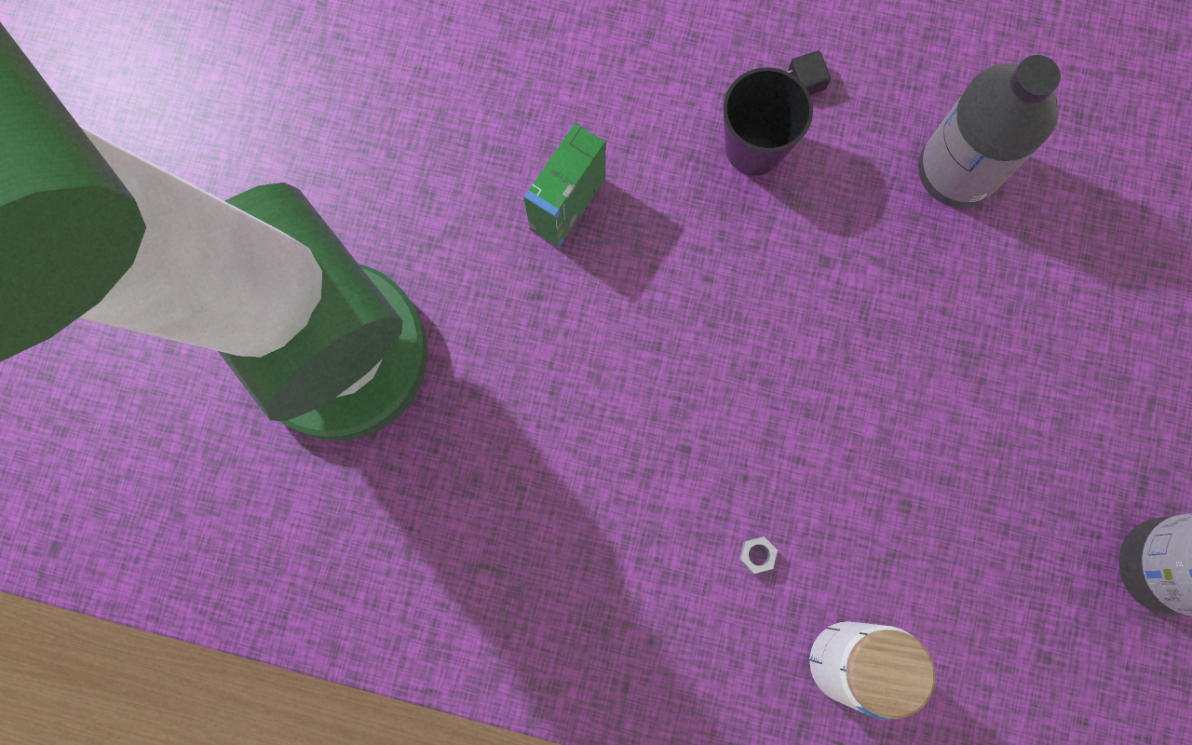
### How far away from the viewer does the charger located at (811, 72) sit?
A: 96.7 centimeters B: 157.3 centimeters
A

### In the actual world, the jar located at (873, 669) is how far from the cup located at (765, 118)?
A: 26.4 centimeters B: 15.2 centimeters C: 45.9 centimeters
C

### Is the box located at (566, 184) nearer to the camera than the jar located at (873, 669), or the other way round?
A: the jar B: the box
A

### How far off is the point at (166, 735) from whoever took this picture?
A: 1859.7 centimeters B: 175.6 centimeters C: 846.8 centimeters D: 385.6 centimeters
B

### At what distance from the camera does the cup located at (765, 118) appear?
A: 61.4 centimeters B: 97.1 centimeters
B

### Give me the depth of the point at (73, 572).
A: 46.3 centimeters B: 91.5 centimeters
B

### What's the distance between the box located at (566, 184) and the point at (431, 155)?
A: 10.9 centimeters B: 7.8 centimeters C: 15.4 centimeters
C

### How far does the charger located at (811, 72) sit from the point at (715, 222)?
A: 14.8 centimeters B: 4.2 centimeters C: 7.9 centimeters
A

